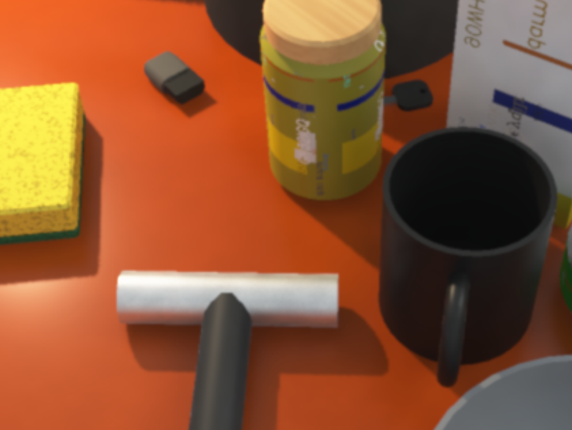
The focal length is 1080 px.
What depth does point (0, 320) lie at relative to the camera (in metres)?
0.563

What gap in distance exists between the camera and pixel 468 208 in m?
0.559

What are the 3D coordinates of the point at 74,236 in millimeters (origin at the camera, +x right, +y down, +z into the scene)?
(-116, 12, 595)

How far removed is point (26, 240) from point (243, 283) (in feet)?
0.441

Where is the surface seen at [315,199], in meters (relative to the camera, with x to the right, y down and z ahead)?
(0.017, -0.009, 0.600)

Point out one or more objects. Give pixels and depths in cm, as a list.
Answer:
- plug (174, 78): 66.2 cm
- key (409, 95): 65.5 cm
- hammer (222, 362): 51.0 cm
- jar (324, 83): 53.3 cm

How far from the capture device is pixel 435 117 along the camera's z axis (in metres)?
0.647

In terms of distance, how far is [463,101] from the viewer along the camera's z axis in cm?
56.4

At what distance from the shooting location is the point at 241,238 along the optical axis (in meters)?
0.592

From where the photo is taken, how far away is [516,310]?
0.511 meters

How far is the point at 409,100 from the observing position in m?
0.653

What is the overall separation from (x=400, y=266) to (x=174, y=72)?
0.232m

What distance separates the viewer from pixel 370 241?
58.7cm
